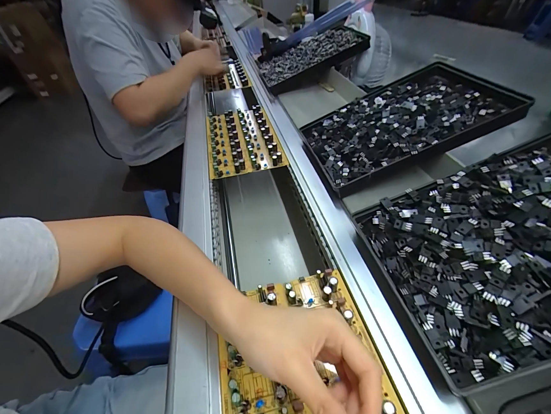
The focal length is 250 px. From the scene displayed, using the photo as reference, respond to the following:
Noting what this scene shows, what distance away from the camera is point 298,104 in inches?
27.29

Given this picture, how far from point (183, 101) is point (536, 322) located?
0.784 metres

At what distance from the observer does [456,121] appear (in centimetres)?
36.9

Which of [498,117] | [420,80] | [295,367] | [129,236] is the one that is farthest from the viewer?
[420,80]

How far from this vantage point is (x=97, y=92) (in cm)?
72.6

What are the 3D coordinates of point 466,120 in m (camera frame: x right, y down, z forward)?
(0.279, -0.126, 0.369)

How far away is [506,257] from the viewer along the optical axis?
22.9cm

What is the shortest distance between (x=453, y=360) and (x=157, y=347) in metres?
0.548

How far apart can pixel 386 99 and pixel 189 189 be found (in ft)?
2.340

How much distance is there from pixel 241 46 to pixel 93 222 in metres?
1.635

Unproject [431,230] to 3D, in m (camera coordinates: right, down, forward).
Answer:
(0.167, 0.025, 0.272)

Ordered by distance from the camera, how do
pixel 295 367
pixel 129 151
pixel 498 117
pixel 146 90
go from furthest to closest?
pixel 129 151 → pixel 146 90 → pixel 498 117 → pixel 295 367

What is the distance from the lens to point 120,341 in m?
0.539

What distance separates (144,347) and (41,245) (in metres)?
0.423

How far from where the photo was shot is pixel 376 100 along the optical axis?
17.14 inches

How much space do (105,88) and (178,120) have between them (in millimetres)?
189

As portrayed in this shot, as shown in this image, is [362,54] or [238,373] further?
[362,54]

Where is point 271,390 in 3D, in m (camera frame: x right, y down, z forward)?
(-0.004, 0.165, 0.229)

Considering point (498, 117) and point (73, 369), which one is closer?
point (498, 117)

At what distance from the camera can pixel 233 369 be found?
9.60 inches

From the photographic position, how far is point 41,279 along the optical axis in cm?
21.7

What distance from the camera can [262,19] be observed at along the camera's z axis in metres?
1.222

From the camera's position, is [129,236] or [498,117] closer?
[129,236]
